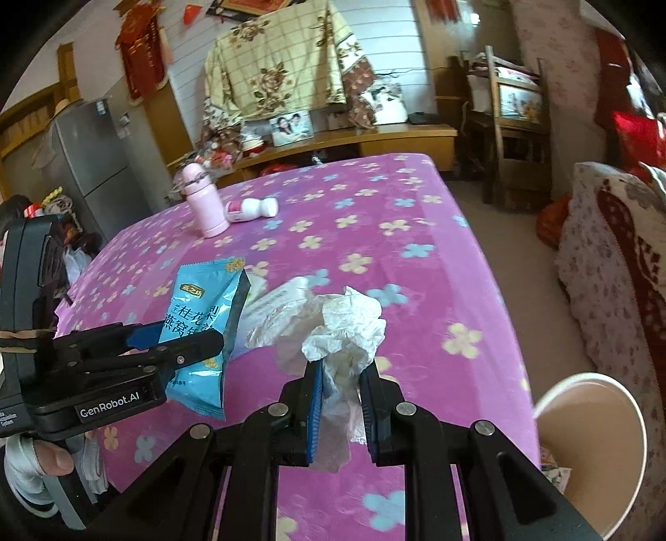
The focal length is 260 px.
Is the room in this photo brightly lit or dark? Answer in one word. Bright
Depth-wise, how much farther is the spot at (228,172) than the spot at (202,339)? Tell me briefly. Roughly 117cm farther from the camera.
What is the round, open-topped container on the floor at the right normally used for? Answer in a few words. Holding trash
Estimate the real-world distance between the spot at (367,129) and the spot at (202,339). Answer in a sentence. It comes to 154cm.
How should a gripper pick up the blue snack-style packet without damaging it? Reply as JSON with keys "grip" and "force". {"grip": "pinch across its thin sides", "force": "gentle"}
